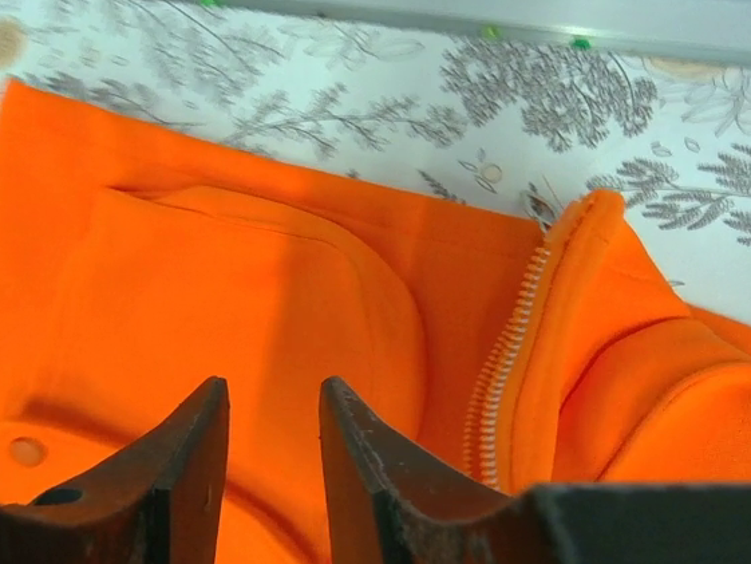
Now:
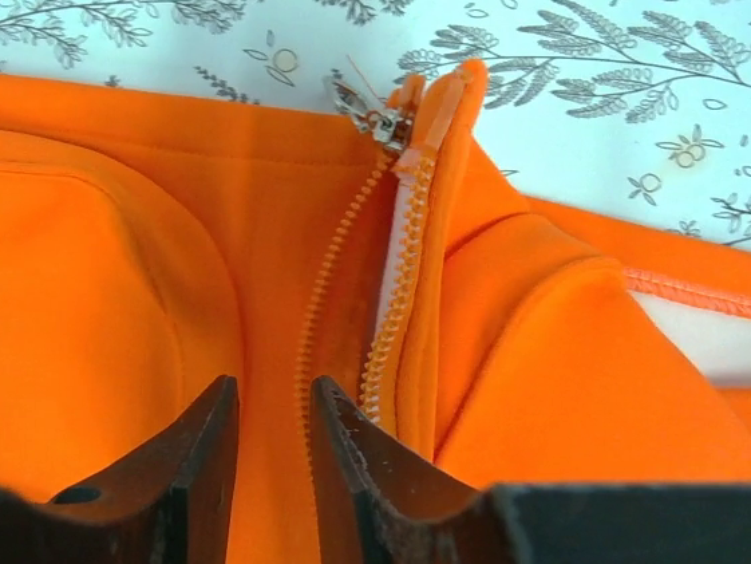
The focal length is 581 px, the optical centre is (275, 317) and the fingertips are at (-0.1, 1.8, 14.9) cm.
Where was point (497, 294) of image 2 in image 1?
[651, 379]
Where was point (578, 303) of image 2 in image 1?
[727, 399]
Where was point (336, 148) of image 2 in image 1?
[523, 245]
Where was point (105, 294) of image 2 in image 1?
[326, 329]
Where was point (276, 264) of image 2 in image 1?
[462, 331]
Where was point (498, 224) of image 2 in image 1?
[660, 323]
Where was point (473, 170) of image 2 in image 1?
[639, 275]
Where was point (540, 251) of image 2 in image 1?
[694, 350]
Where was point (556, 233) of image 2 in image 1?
[712, 338]
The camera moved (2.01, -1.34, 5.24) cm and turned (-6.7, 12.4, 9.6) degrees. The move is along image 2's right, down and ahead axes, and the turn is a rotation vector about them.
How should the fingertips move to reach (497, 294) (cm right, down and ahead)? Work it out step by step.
Same point in image 1: (651, 379)
Lens distortion: small
With the camera's turn undone = (651, 379) rotated by (6.7, -12.4, -9.6) degrees = (492, 261)
Parallax in y = 261 - 294 = -33 px
Pixels from centre = 261 - 317 = -56 px
Depth = (focal length × move down - pixels from centre × move ahead) / parallax = (581 × (-1.34) - (-56) × 5.24) / (-33) = (-778.54 - (-293.44)) / (-33) = -485.1 / (-33) = 14.7 cm
Right of the camera = (x - centre x) × depth / focal length = (497 - 275) × 14.7 / 581 = 5.6 cm
Down from the camera = (y - centre y) × depth / focal length = (294 - 317) × 14.7 / 581 = -0.6 cm
From the fingertips = (right, down, depth) - fingertips = (5.6, -0.6, 14.7) - (-0.1, 1.8, 14.9) = (5.7, -2.4, -0.2) cm
Between the fingers? no
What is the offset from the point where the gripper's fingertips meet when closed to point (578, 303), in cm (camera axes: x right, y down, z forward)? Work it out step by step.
Same point in image 1: (727, 399)
Lens distortion: small
With the camera's turn undone = (727, 399) rotated by (6.7, -12.4, -9.6) degrees = (552, 268)
Parallax in y = 268 - 303 = -35 px
Pixels from centre = 268 - 317 = -49 px
Depth = (focal length × move down - pixels from centre × move ahead) / parallax = (581 × (-1.34) - (-49) × 5.24) / (-35) = (-778.54 - (-256.76)) / (-35) = -521.78 / (-35) = 14.9 cm
Right of the camera = (x - centre x) × depth / focal length = (578 - 275) × 14.9 / 581 = 7.8 cm
Down from the camera = (y - centre y) × depth / focal length = (303 - 317) × 14.9 / 581 = -0.4 cm
From the fingertips = (right, down, depth) - fingertips = (7.8, -0.4, 14.9) - (-0.1, 1.8, 14.9) = (7.9, -2.2, 0.0) cm
Between the fingers? no
